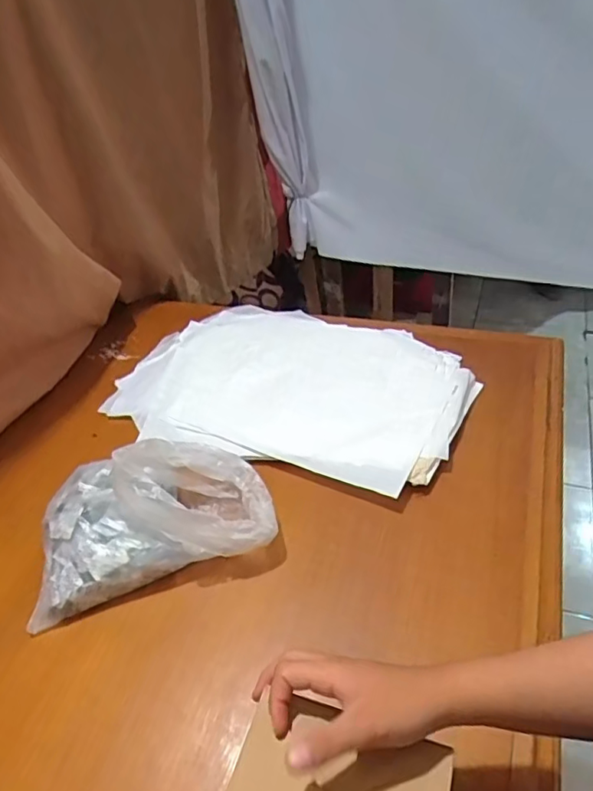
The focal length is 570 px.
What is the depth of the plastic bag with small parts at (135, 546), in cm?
64.5
